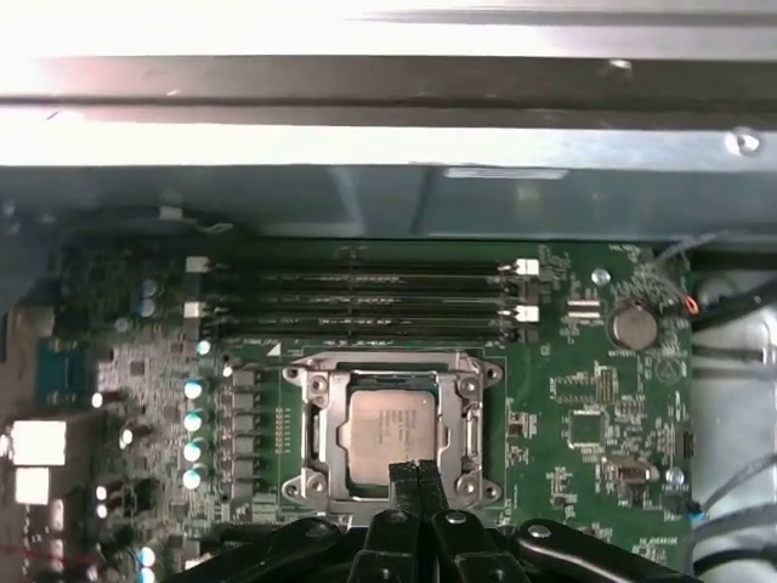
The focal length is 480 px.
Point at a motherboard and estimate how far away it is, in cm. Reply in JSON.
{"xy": [262, 373], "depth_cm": 22.8}
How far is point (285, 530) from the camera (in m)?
0.107
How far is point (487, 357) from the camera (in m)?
0.229
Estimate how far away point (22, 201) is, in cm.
15.7
